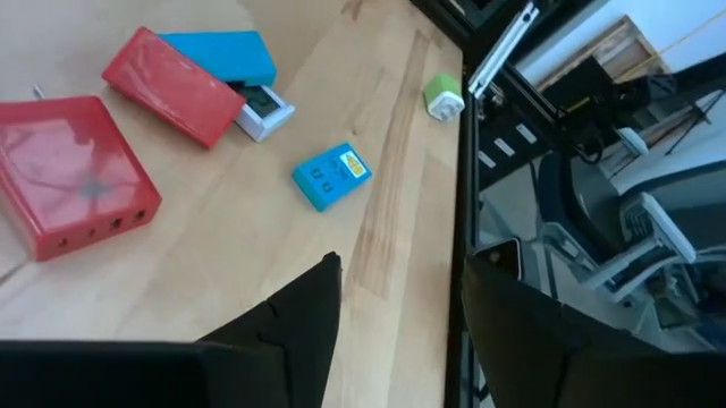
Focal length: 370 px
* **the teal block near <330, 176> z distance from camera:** 0.250 m.
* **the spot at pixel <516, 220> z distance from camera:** 2.005 m.
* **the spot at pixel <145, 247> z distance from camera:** 0.169 m.
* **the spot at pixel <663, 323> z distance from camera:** 2.989 m.
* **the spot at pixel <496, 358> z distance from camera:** 0.082 m.
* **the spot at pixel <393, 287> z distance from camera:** 0.256 m.
